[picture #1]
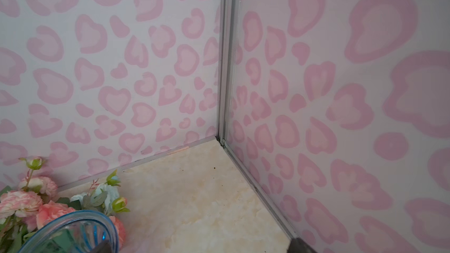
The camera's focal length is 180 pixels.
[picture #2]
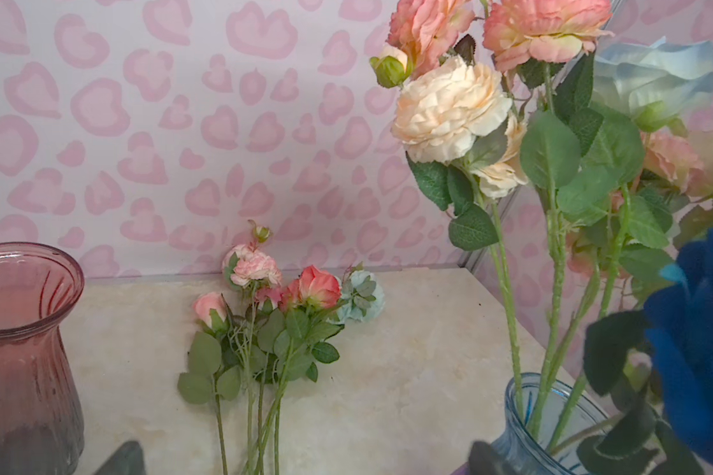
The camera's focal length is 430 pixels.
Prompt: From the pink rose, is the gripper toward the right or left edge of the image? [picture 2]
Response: left

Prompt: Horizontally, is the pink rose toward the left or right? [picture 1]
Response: left

